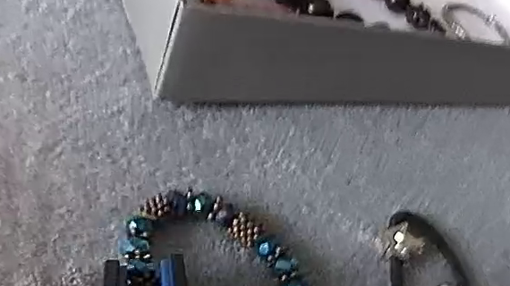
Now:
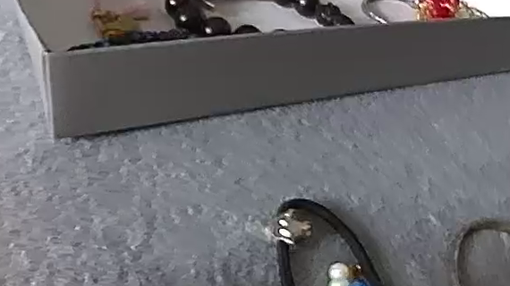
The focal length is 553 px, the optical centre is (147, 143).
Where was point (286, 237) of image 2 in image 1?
[401, 252]
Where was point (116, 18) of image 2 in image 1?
out of view
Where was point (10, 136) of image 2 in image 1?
[100, 89]
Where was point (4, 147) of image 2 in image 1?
[95, 103]
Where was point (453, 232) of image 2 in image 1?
out of view
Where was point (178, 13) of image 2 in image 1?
out of view
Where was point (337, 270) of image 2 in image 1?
out of view
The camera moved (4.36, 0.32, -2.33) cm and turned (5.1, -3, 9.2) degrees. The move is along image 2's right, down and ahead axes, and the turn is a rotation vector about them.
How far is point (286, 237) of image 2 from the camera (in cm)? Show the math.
Match in image 1: (401, 252)
Lens distortion: too large to triangulate
Estimated depth: about 16.4 cm
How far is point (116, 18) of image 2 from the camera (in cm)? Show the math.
Match in image 1: out of view, so can't triangulate
Estimated depth: about 25.8 cm
